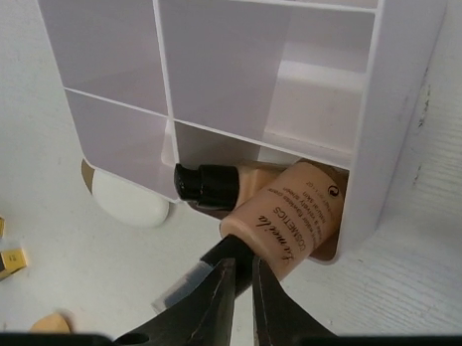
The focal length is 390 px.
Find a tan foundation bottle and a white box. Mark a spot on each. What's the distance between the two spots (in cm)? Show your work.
Tan foundation bottle: pixel (292, 216), depth ≈ 15.9 cm
White box: pixel (191, 72), depth ≈ 18.9 cm
Difference in the image plane ≈ 8.5 cm
Depth difference = 18.9 - 15.9 = 3.0 cm
Distance = sqrt(difference in the image plane^2 + depth difference^2) = sqrt(8.5^2 + 3.0^2) = 9.0 cm
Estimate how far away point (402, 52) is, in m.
0.154
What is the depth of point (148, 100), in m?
0.235
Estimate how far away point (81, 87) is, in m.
0.239
